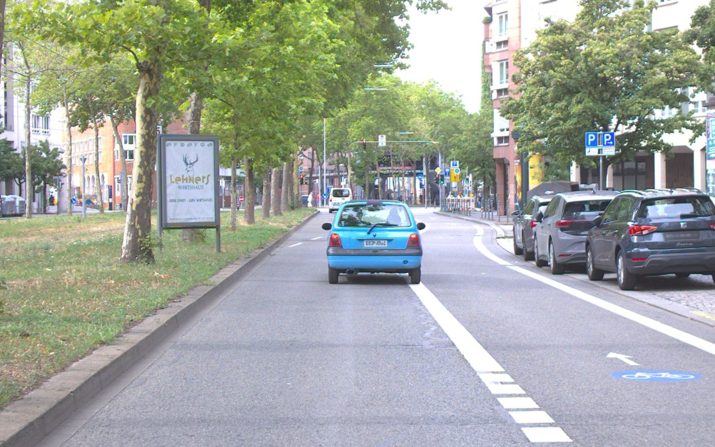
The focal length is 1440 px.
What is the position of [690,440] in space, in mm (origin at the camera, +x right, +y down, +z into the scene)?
(2053, 1332, 8870)

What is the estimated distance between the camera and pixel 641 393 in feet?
35.9

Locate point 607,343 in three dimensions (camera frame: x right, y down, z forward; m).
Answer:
(2.55, 1.22, 14.63)

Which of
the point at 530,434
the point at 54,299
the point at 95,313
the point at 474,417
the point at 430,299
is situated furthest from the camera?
the point at 430,299

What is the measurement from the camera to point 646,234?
21722mm

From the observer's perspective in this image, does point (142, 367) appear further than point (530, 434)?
Yes

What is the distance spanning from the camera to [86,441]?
8830 mm

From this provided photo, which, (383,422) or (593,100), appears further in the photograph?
(593,100)

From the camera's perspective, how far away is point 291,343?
14.4 m

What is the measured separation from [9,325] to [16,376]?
327 cm

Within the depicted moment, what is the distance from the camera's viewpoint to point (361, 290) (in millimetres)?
22286

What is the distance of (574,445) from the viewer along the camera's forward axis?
8.65 metres

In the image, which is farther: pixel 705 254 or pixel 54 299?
pixel 705 254

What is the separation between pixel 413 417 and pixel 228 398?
1526 millimetres

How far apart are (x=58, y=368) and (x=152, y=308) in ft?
16.0

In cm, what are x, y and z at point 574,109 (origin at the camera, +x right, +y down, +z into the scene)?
(719, -375, 4763)

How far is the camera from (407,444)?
8.60 meters

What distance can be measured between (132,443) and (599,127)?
41.5 metres

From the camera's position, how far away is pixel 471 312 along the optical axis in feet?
59.6

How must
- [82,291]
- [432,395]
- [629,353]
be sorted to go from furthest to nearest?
[82,291] > [629,353] > [432,395]

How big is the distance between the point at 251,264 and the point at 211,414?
1684cm

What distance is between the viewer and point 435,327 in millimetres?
16295

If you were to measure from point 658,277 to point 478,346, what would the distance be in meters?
8.69
